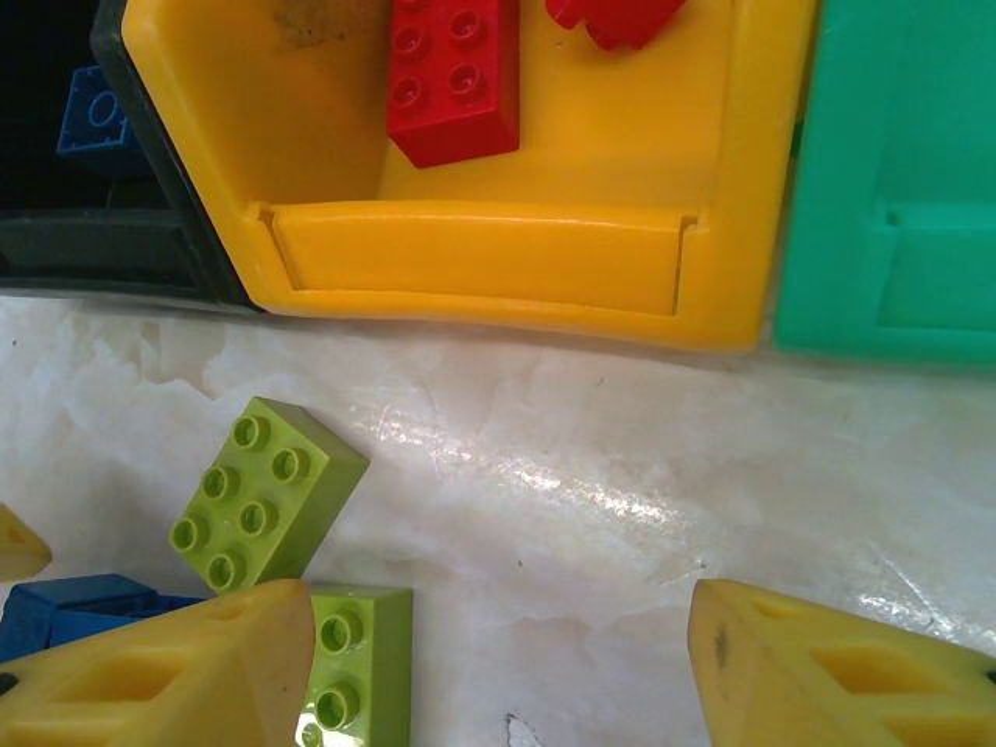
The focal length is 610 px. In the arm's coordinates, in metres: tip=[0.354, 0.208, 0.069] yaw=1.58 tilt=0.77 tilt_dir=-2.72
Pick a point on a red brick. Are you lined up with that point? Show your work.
Red brick: at (452, 78)
Spot straight below the gripper: (589, 582)
Offset right in the image ≈ -0.023 m
Offset up in the image ≈ 0.124 m
Image right, in the arm's axes = (cos(yaw), sin(yaw)) = (cos(1.58), sin(1.58)) = (-0.009, 1.000)
Image up, in the arm's axes = (-sin(yaw), cos(yaw)) = (-1.000, -0.009)
Move = offset right × image right + offset up × image up = -0.023 × (-0.009, 1.000) + 0.124 × (-1.000, -0.009) = (-0.124, -0.024) m
Target = tip + move = (0.354, 0.208) + (-0.124, -0.024) = (0.230, 0.184) m
Length of the move = √((-0.124)² + (-0.024)²) = 0.126 m
Lined up (within 0.02 m)? 0.126 ≥ 0.02, so no
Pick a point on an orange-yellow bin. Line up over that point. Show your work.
Orange-yellow bin: at (483, 257)
Spot straight below the gripper: (589, 582)
Offset right in the image ≈ -0.009 m
Offset up in the image ≈ 0.067 m
Image right, in the arm's axes = (cos(yaw), sin(yaw)) = (cos(1.58), sin(1.58)) = (-0.009, 1.000)
Image up, in the arm's axes = (-sin(yaw), cos(yaw)) = (-1.000, -0.009)
Move = offset right × image right + offset up × image up = -0.009 × (-0.009, 1.000) + 0.067 × (-1.000, -0.009) = (-0.067, -0.010) m
Target = tip + move = (0.354, 0.208) + (-0.067, -0.010) = (0.287, 0.198) m
Length of the move = √((-0.067)² + (-0.010)²) = 0.068 m
Lined up to begin with (within 0.02 m)? 0.068 ≥ 0.02, so no
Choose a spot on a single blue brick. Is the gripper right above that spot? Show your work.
Single blue brick: at (94, 108)
Spot straight below the gripper: (589, 582)
Offset right in the image ≈ -0.154 m
Offset up in the image ≈ 0.150 m
Image right, in the arm's axes = (cos(yaw), sin(yaw)) = (cos(1.58), sin(1.58)) = (-0.009, 1.000)
Image up, in the arm's axes = (-sin(yaw), cos(yaw)) = (-1.000, -0.009)
Move = offset right × image right + offset up × image up = -0.154 × (-0.009, 1.000) + 0.150 × (-1.000, -0.009) = (-0.149, -0.155) m
Target = tip + move = (0.354, 0.208) + (-0.149, -0.155) = (0.205, 0.053) m
Length of the move = √((-0.149)² + (-0.155)²) = 0.215 m
Lined up (within 0.02 m)? 0.215 ≥ 0.02, so no
